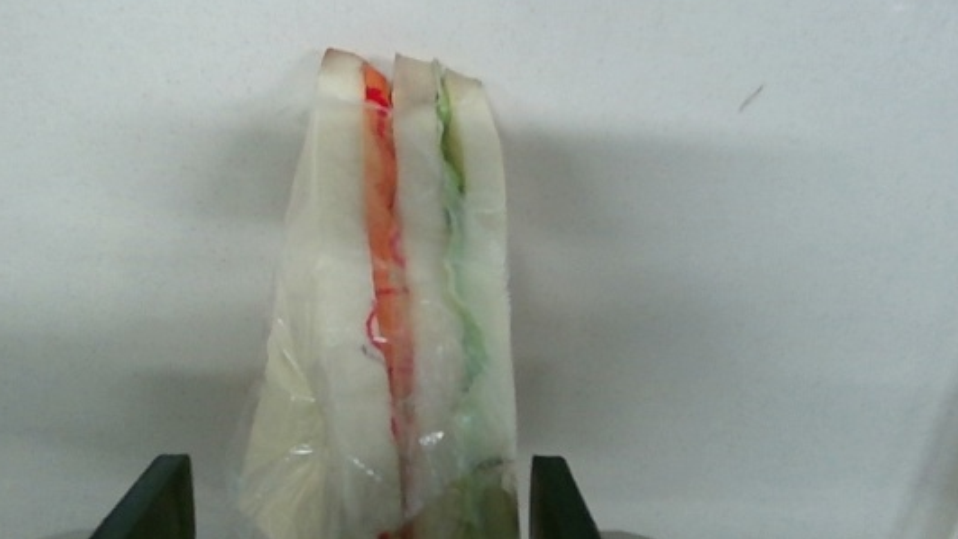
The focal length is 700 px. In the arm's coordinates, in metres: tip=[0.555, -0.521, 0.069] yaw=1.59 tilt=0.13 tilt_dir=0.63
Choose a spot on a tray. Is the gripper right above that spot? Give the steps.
Tray: pixel (735, 67)
Where the gripper would land: (366, 476)
Error right in the image ≈ 0.115 m
Error up in the image ≈ 0.091 m
Image right, in the arm's axes = (cos(yaw), sin(yaw)) = (cos(1.59), sin(1.59)) = (-0.019, 1.000)
Image up, in the arm's axes = (-sin(yaw), cos(yaw)) = (-1.000, -0.019)
Move = error right × image right + error up × image up = 0.115 × (-0.019, 1.000) + 0.091 × (-1.000, -0.019) = (-0.093, 0.113) m
Target = tip + move = (0.555, -0.521) + (-0.093, 0.113) = (0.462, -0.408) m
Distance to move = √((-0.093)² + 0.113²) = 0.146 m
Lined up (within 0.02 m)? 0.146 ≥ 0.02, so no
